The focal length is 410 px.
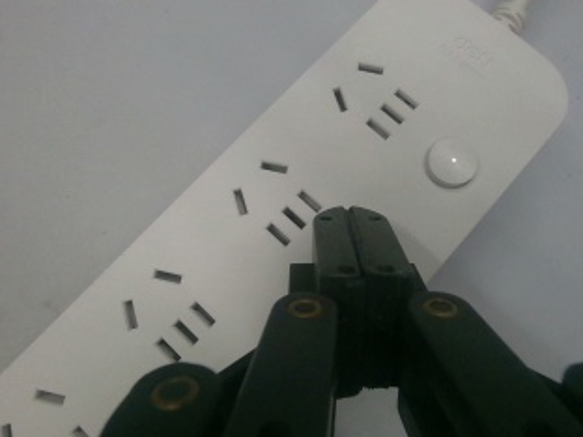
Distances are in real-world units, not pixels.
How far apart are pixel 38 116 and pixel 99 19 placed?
0.046m

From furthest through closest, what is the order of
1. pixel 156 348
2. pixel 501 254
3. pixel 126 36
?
pixel 126 36, pixel 501 254, pixel 156 348

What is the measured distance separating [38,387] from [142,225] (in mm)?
59

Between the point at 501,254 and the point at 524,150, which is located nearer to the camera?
the point at 524,150

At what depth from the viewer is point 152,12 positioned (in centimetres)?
16.4

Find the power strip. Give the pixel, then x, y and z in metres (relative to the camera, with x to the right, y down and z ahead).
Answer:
(215, 264), at (-0.021, 0.012, 0.112)

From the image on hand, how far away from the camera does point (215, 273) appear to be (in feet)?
0.365

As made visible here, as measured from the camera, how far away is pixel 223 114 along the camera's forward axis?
15.4 cm

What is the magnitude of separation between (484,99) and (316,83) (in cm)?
5.0

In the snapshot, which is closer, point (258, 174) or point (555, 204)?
point (258, 174)

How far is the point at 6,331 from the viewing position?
0.462ft

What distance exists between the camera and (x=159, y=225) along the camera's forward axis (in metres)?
0.114

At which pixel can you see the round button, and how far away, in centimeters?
(451, 161), 11.3 centimeters

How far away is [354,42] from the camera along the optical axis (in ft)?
0.404

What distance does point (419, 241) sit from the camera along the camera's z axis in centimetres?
11.1

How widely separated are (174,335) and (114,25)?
128 mm

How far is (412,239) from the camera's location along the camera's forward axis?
111mm

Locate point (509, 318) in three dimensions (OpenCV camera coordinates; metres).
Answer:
(0.074, 0.034, 0.137)

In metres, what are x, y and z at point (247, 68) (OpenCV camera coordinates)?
(-0.017, -0.058, 0.158)
